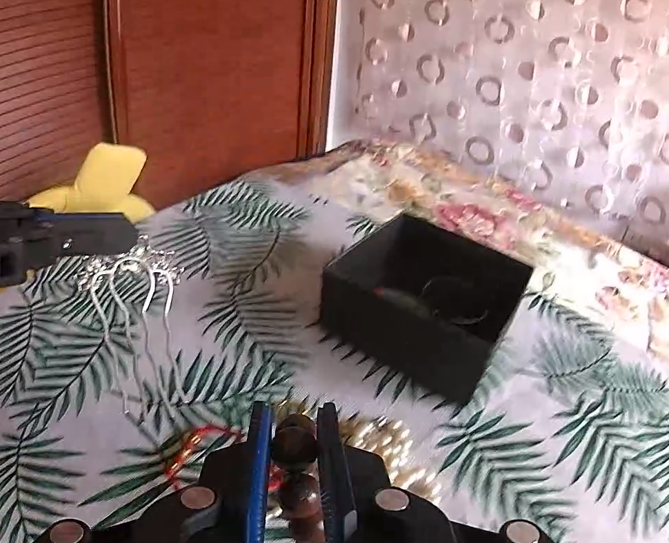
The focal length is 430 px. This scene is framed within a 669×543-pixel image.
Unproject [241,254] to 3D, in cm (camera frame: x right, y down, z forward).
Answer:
(-8.9, -1.7, 40.5)

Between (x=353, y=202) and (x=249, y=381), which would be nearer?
(x=249, y=381)

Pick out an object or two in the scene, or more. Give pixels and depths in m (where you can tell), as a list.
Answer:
- wooden wardrobe (20, 20): 0.558 m
- comb (130, 267)
- pearls (385, 444)
- dark brown bead bracelet (305, 502)

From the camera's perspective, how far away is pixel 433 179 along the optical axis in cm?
137.6

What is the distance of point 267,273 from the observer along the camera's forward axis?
0.382 meters

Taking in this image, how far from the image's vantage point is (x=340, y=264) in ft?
1.009

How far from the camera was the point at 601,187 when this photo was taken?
1.738 meters

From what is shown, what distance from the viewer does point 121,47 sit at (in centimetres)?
75.7

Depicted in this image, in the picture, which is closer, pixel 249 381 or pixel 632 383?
pixel 249 381

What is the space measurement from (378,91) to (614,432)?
224.6 centimetres

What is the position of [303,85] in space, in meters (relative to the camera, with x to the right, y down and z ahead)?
(-0.095, -0.635, 1.348)

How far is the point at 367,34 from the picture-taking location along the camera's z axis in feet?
6.801

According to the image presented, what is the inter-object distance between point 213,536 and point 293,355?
0.235 m

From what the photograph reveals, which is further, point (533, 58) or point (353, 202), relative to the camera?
point (533, 58)

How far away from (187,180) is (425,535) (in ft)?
3.791

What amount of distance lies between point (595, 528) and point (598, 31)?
6.705 feet

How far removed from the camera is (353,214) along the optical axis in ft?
1.621

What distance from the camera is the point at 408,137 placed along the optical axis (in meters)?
2.235
